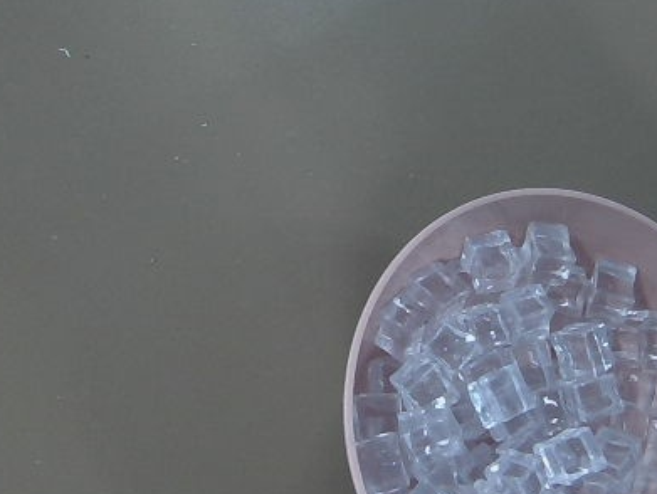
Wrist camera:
### Would the surface at (59, 59) be more than 20 cm from the camera in this shot? Write 1 for yes and 0 for no.
1

### Say the depth of the surface at (370, 446).
33.6 cm

### The surface at (617, 207) nearer to the lens than the surface at (141, 123)? Write 1 for yes and 0 for no.
1

### The surface at (462, 197) is how far from the camera?
45.4 cm

### Compute the norm of the vector from the surface at (370, 446) to the surface at (617, 207).
15.7 cm

### Not the pixel distance, the real one: how far is the surface at (197, 476) from the surface at (59, 59)?
23.4 cm

